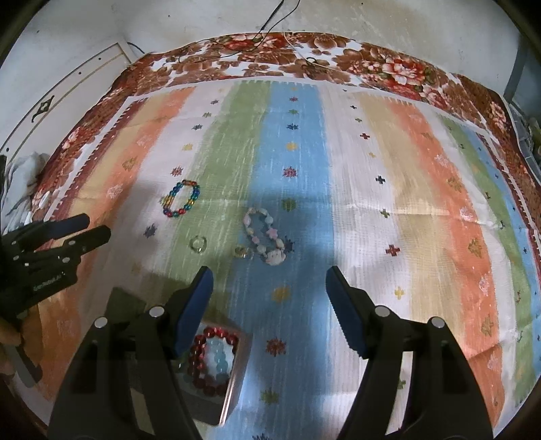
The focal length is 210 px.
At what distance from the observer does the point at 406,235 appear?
242 millimetres

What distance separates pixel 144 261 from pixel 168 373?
0.239 meters

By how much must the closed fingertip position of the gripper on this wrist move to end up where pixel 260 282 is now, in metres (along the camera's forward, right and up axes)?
(0.095, -0.013, -0.034)

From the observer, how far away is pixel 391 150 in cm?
32.7

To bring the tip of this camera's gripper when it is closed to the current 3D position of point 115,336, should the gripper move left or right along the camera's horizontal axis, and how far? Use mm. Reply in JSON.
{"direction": "left", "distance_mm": 63}

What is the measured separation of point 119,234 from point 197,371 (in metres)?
0.229

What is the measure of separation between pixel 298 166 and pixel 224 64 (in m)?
0.571

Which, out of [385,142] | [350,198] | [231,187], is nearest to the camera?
[350,198]

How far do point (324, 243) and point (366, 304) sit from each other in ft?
0.545

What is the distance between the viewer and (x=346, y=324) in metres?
0.082

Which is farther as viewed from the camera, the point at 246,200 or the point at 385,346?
the point at 246,200

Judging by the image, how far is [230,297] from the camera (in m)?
0.216

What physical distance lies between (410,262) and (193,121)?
473 mm

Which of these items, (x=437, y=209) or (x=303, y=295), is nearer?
(x=303, y=295)

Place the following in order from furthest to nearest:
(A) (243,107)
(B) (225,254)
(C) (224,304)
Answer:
(A) (243,107), (B) (225,254), (C) (224,304)

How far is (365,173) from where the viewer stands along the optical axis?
0.976 ft

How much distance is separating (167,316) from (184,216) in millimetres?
222

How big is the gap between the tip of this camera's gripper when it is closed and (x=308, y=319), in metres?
0.106

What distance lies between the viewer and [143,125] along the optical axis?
0.413 meters

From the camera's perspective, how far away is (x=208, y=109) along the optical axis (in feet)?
1.366

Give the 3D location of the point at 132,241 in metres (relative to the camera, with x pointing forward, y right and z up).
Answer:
(0.253, -0.201, -0.032)

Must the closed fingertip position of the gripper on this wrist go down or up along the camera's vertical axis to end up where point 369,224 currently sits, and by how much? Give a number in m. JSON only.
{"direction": "up", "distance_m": 0.029}

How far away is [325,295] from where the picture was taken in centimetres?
21.1

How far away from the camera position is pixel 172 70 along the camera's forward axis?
58.4 cm

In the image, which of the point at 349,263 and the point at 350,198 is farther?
the point at 350,198

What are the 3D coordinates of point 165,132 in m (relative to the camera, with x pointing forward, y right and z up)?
(0.382, -0.228, 0.188)

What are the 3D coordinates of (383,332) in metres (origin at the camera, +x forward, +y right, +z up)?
(0.060, 0.041, -0.042)
